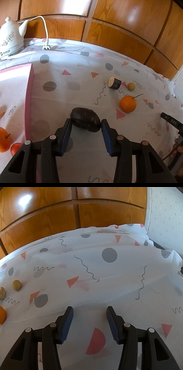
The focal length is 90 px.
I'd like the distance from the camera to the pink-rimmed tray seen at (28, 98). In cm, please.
Around 11.8 cm.
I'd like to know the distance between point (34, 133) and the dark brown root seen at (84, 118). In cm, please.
I get 8.4 cm.
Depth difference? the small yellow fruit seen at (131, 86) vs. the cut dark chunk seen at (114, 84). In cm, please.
Depth difference is 3.2 cm.
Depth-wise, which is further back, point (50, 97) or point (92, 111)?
Point (50, 97) lies farther out.
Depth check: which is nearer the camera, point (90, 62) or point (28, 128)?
It looks like point (28, 128) is nearer.
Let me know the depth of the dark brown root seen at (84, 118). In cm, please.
I'd estimate 10.3 cm.
